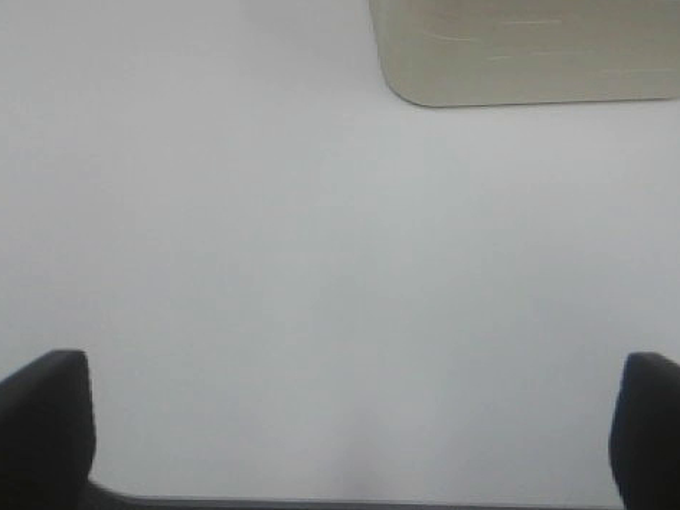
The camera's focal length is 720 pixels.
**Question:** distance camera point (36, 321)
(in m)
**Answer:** 0.365 m

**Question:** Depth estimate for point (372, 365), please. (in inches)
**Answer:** 14.4 in

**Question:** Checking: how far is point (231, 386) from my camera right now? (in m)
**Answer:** 0.355 m

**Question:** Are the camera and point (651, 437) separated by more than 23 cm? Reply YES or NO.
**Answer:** NO

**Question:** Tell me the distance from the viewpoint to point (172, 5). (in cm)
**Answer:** 47.9 cm

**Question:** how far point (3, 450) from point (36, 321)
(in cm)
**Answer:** 29.2 cm

